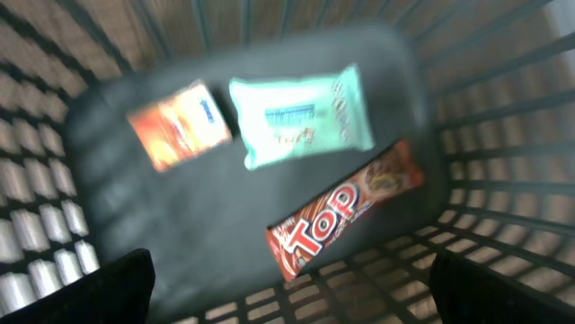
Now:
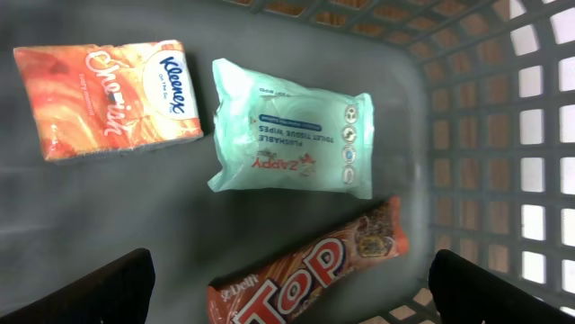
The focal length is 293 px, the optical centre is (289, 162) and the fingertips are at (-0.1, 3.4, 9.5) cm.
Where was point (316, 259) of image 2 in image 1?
[336, 200]
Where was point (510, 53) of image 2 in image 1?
out of view
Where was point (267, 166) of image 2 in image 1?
[279, 143]
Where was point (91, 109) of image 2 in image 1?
[169, 139]
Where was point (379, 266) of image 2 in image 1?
[399, 198]
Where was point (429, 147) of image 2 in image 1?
[425, 90]
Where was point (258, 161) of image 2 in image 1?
[272, 142]
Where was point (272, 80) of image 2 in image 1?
[269, 86]
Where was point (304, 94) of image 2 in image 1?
[295, 87]
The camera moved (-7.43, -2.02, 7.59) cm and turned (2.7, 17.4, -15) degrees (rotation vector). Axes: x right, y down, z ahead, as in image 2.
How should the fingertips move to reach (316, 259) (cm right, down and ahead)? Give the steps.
Match in image 1: (336, 200)
Lens distortion: small
Without the rotation = (336, 200) rotated by (-2.7, -17.4, 15) degrees = (234, 214)
Disparity in x = 234 - 316 = -82 px
Pixels from centre = 234 - 289 = -55 px
Depth = (focal length * move right - pixels from centre * move ahead) / disparity = (293 * (-7.43) - (-55) * 7.59) / (-82) = (-2176.99 - (-417.45)) / (-82) = -1759.54 / (-82) = 21.5 cm
Right of the camera = (x - centre x) * depth / focal length = (316 - 289) * 21.5 / 293 = 2.0 cm
Down from the camera = (y - centre y) * depth / focal length = (259 - 162) * 21.5 / 293 = 7.1 cm
Offset = (right, down, depth) - fingertips = (2.0, 7.1, 21.5) - (-0.1, 3.4, 9.5) = (2.1, 3.7, 12.0) cm
Would closing now pinch that exact spot? no
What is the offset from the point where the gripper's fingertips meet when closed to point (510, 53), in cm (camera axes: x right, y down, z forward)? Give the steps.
Match in image 1: out of view, so can't triangulate
Depth ≈ 21.4 cm
Right of the camera ≈ 16.4 cm
Down from the camera ≈ -8.1 cm
Offset = (right, down, depth) - fingertips = (16.4, -8.1, 21.4) - (-0.1, 3.4, 9.5) = (16.5, -11.5, 11.9) cm
Would closing now pinch that exact spot? no
